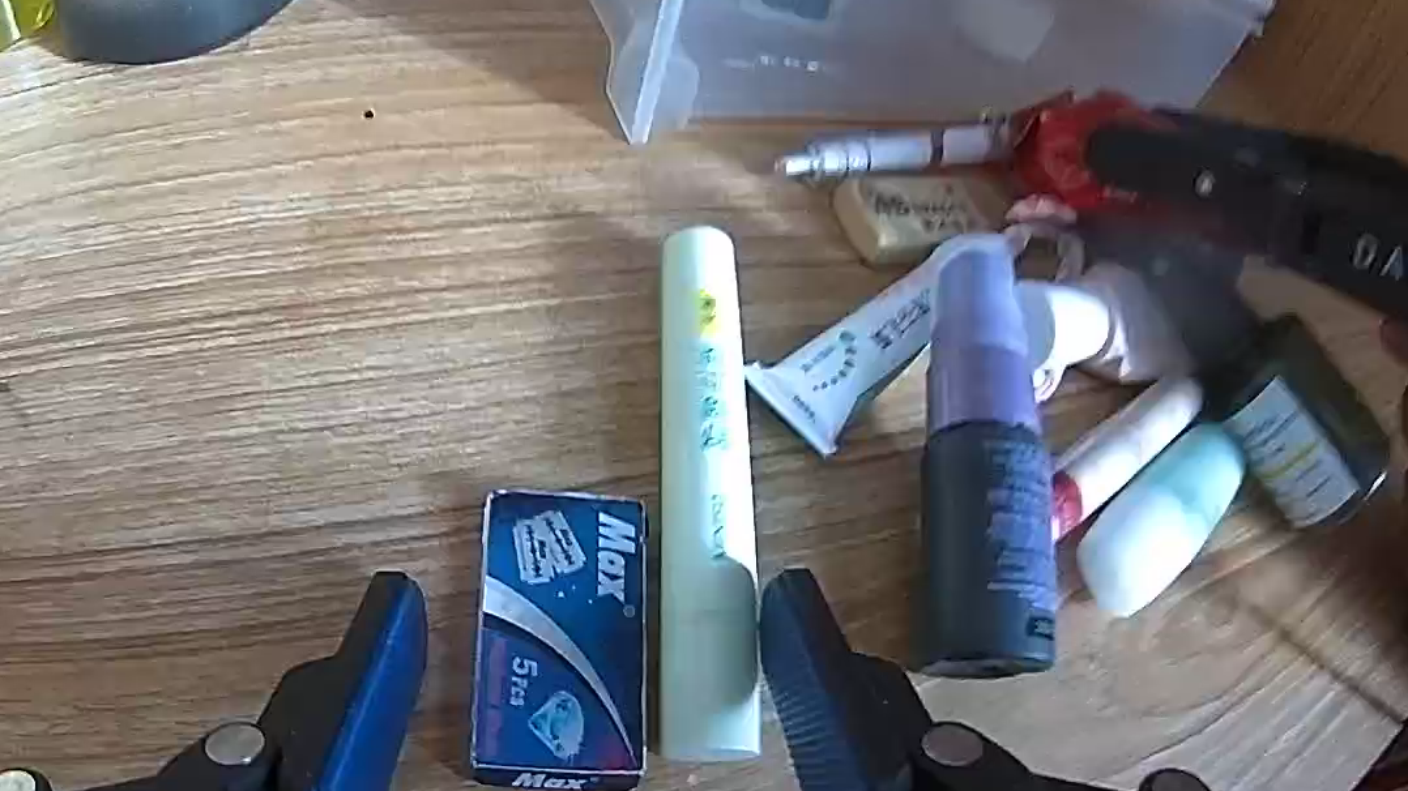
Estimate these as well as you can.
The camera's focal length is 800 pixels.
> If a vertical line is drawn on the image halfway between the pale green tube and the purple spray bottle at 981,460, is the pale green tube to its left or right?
Left.
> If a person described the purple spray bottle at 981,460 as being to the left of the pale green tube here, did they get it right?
No.
